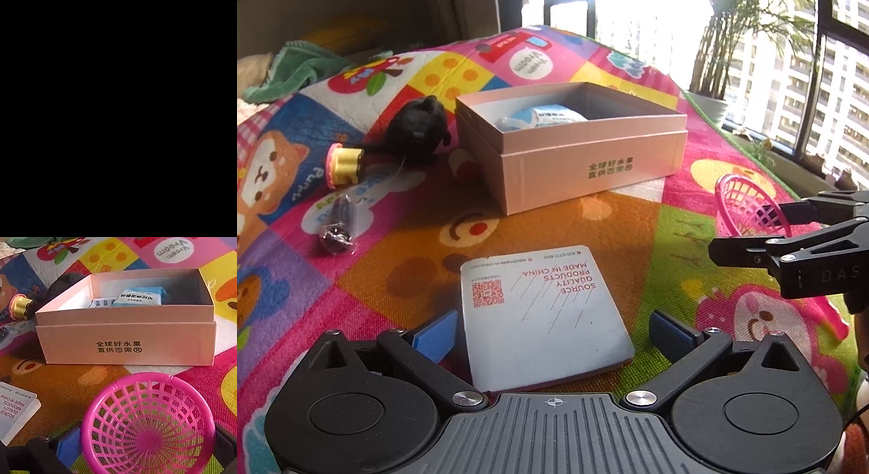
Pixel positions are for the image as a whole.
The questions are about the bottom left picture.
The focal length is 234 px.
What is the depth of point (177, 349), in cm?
24.0
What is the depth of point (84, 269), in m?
0.46
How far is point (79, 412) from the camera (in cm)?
20.7
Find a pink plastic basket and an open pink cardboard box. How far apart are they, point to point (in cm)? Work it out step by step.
Pink plastic basket: at (146, 434), depth ≈ 13.2 cm
Open pink cardboard box: at (124, 344), depth ≈ 24.4 cm
Difference across the image ≈ 6.9 cm
Depth difference = 24.4 - 13.2 = 11.2 cm
Straight-line distance = sqrt(difference across the image^2 + depth difference^2) = sqrt(6.9^2 + 11.2^2) = 13.2 cm
